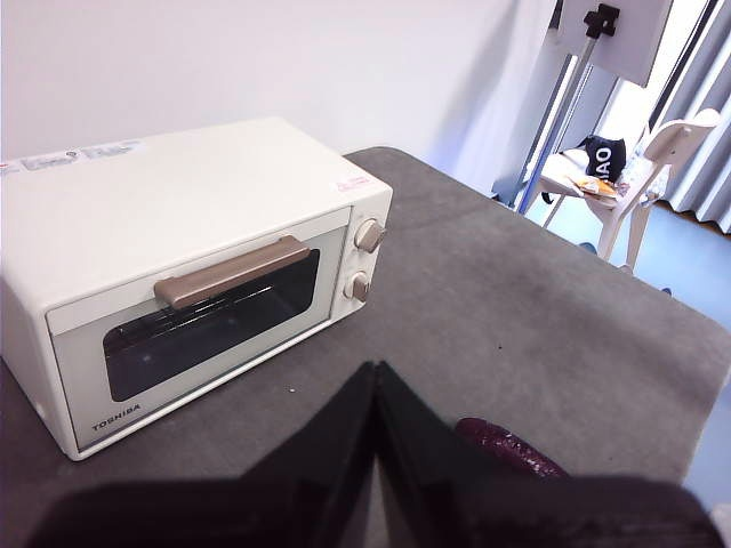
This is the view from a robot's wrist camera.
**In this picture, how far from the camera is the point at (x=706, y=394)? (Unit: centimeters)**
70.8 cm

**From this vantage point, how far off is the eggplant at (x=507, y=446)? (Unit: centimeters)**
53.0 cm

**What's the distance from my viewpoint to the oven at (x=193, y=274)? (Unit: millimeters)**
415 mm

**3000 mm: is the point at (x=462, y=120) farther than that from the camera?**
no

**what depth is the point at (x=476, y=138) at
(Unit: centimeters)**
152.8 cm

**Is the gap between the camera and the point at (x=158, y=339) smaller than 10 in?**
no

